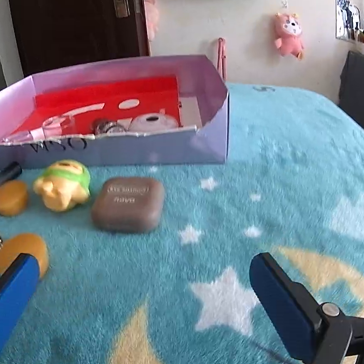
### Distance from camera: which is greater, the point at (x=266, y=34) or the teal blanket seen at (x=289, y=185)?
The point at (x=266, y=34).

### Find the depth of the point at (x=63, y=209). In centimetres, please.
~17.5 cm.

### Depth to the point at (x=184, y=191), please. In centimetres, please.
~20.7 cm.

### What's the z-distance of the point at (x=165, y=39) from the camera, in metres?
~1.174 m.

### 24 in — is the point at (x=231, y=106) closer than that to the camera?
Yes.

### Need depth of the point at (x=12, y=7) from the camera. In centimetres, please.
~94.0 cm.

